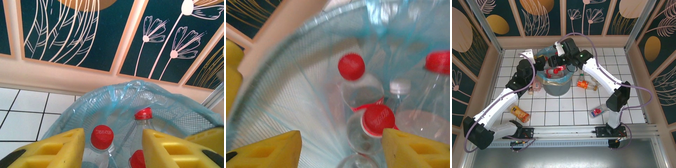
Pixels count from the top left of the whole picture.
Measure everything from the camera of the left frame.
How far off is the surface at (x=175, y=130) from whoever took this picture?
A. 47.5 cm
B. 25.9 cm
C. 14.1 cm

B

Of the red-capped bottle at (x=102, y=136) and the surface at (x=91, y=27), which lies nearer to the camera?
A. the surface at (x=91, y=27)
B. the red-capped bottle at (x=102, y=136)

B

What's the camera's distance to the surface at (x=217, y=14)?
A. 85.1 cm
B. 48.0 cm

B

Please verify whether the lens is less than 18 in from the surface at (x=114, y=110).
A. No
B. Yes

B

